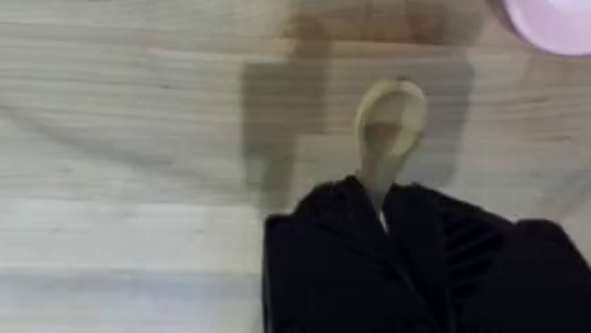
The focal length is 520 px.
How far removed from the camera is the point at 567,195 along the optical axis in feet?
0.952

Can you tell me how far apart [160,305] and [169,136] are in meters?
0.112

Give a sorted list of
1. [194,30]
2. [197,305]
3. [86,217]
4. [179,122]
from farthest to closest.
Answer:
[197,305] > [86,217] > [179,122] > [194,30]

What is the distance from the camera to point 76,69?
0.745 ft

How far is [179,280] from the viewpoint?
295 mm

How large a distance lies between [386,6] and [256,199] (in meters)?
0.114

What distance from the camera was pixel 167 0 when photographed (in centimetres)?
21.7

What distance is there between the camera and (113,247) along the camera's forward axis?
0.915 ft

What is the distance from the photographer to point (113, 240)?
0.908 ft

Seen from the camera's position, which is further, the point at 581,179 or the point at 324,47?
the point at 581,179

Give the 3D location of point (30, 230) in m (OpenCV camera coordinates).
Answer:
(-0.141, 0.034, 0.268)

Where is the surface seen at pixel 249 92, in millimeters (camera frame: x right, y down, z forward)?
(-22, -35, 241)

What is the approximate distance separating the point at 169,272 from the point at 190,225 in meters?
0.036

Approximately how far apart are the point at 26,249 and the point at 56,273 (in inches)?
0.86

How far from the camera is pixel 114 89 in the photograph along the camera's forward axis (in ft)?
0.768

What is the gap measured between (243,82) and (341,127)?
54 mm

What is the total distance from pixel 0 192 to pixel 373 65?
7.69 inches

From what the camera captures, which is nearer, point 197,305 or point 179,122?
point 179,122

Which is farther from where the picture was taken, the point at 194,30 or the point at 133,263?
the point at 133,263

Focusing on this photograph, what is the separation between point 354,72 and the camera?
0.793ft

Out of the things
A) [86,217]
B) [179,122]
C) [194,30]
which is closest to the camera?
[194,30]

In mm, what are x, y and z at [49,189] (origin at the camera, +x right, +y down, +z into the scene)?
(-126, 12, 257)

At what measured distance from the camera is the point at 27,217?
0.264 meters
